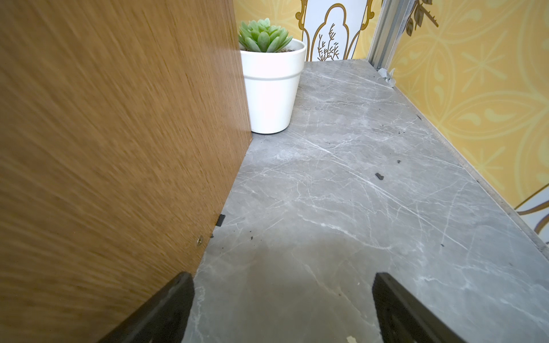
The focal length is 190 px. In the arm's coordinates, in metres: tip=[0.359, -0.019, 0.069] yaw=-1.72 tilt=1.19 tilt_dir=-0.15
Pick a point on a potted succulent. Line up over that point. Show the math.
Potted succulent: pixel (273, 54)
Spot straight below the gripper: (280, 308)
Gap right in the picture ≈ -0.010 m
Gap up in the picture ≈ 0.180 m
Picture right, in the arm's axes = (cos(yaw), sin(yaw)) = (cos(-1.72), sin(-1.72)) = (-0.149, -0.989)
Picture up, in the arm's axes = (-sin(yaw), cos(yaw)) = (0.989, -0.149)
Move = gap right × picture right + gap up × picture up = -0.010 × (-0.149, -0.989) + 0.180 × (0.989, -0.149) = (0.180, -0.017) m
New position = tip + move = (0.359, -0.019) + (0.180, -0.017) = (0.539, -0.036) m
Length of the move = √(0.180² + (-0.017)²) = 0.181 m
Lined up before moving (within 0.02 m)? 0.181 ≥ 0.02, so no
